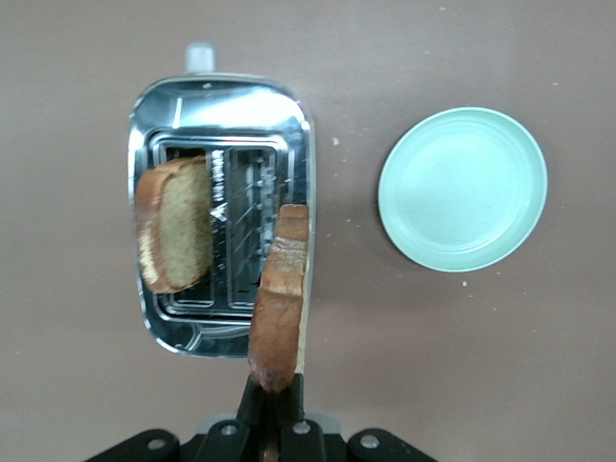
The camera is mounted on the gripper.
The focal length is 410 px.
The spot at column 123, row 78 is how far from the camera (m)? 0.490 meters
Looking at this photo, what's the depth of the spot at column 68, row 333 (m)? 0.571 meters
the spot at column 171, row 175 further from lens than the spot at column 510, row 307 No
